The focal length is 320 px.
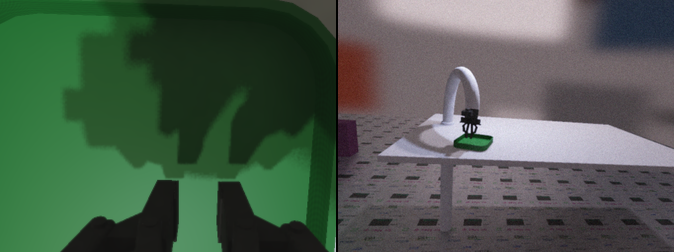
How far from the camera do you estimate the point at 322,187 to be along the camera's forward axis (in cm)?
13.3

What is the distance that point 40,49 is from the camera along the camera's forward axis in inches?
6.07

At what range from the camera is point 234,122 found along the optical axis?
0.150 metres

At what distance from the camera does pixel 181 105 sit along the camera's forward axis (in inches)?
5.96

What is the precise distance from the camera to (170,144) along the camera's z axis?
154 millimetres

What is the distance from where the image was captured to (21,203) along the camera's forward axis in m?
0.163

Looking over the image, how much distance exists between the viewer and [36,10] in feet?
0.481

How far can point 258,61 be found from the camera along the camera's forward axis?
146 millimetres
